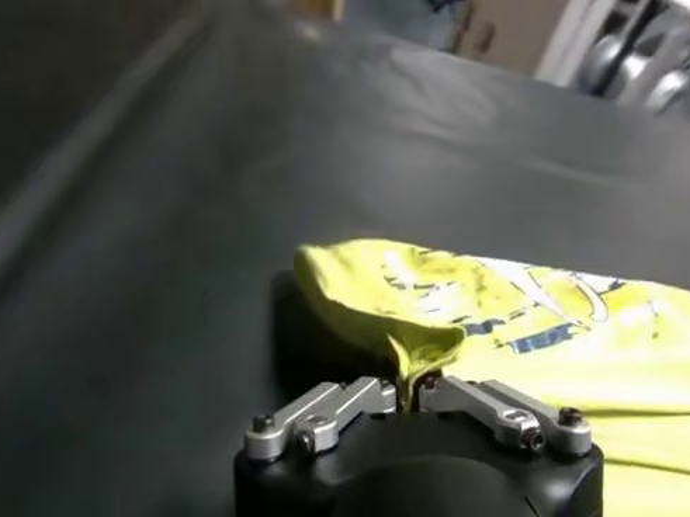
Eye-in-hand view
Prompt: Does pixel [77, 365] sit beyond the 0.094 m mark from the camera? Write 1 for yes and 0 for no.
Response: 1

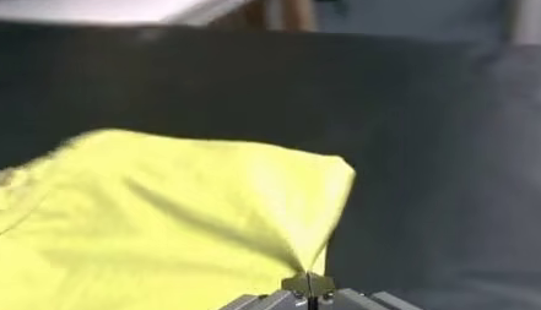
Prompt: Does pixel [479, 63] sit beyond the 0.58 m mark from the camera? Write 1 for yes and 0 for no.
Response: 0

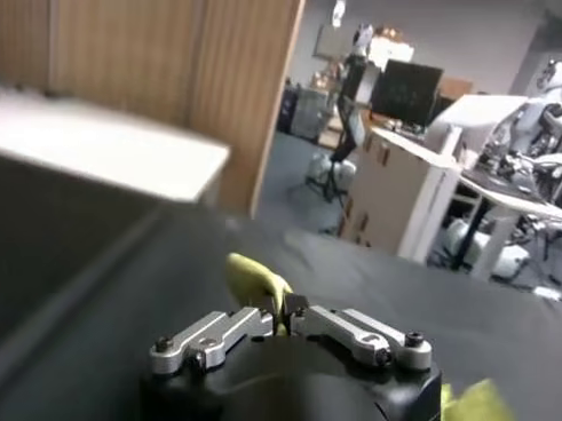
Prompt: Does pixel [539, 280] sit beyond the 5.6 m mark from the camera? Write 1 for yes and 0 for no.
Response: 0

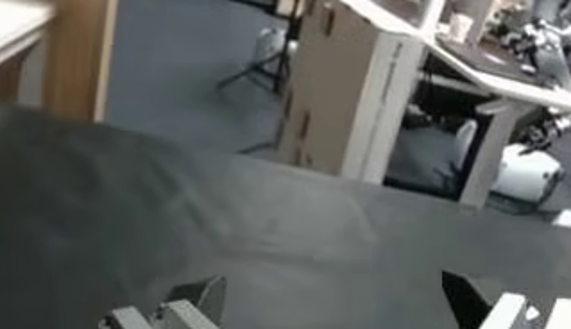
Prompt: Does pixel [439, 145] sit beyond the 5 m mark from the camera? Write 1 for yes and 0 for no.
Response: 0

